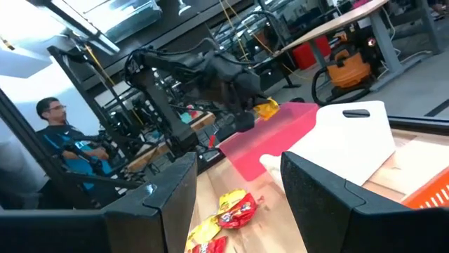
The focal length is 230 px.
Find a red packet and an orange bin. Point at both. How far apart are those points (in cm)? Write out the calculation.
Red packet: pixel (234, 218), depth ≈ 41.1 cm
Orange bin: pixel (431, 197), depth ≈ 21.6 cm
Gap in the image plane ≈ 20.4 cm
Depth gap = 41.1 − 21.6 = 19.5 cm
Total distance = √(gap in the image plane² + depth gap²) = √(20.4² + 19.5²) = 28.2 cm
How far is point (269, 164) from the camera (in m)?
0.39
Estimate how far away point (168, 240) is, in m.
0.06
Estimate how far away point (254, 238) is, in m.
0.37
